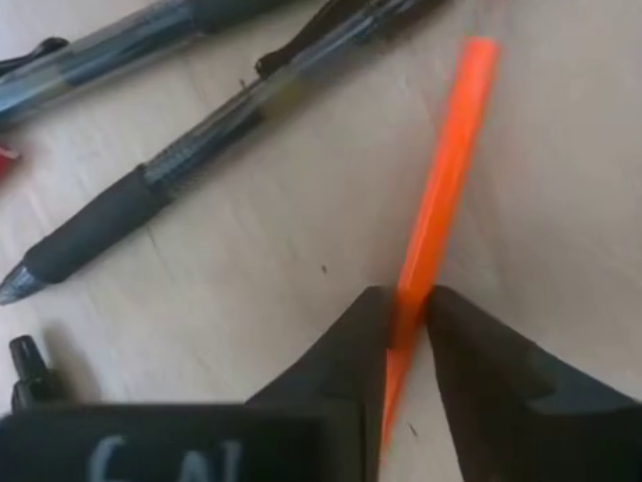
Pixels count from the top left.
<question>Give me the depth of the orange pencil seen at column 447, row 158. Answer in centimeters. Format: JSON</question>
<answer>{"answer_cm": 8.3}</answer>
<question>Give me the depth of the spot at column 160, row 341. Answer in centimeters. Format: JSON</question>
<answer>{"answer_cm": 9.9}</answer>
<question>Give me the depth of the spot at column 78, row 341. Answer in centimeters. Format: JSON</question>
<answer>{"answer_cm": 10.3}</answer>
<question>Give me the depth of the spot at column 560, row 99. Answer in centimeters. Format: JSON</question>
<answer>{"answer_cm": 7.7}</answer>
